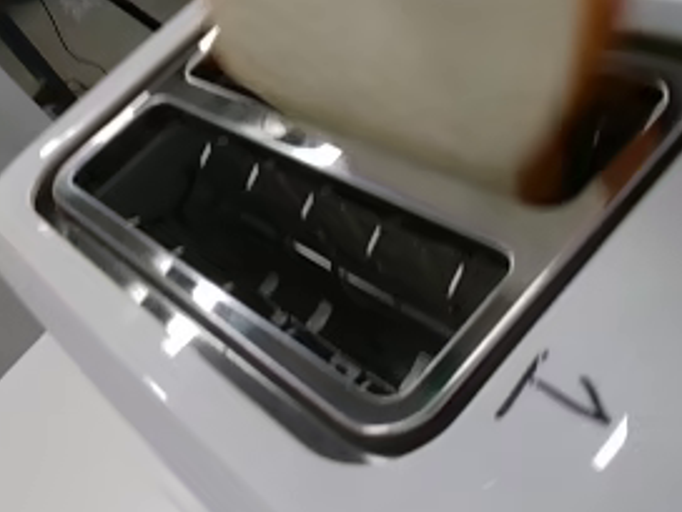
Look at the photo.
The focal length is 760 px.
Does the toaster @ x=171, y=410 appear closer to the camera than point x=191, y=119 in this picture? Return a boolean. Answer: true
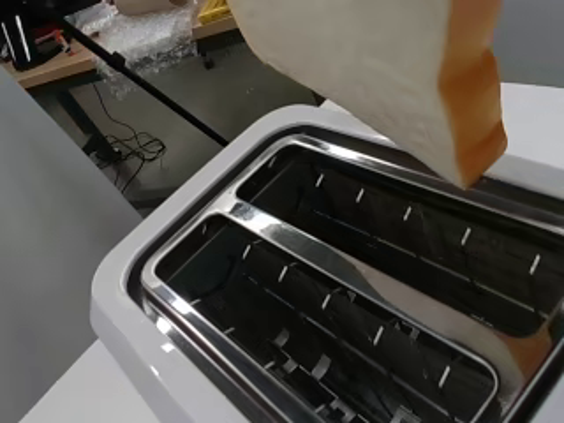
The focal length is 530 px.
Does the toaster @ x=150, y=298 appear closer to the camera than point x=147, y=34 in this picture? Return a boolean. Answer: true
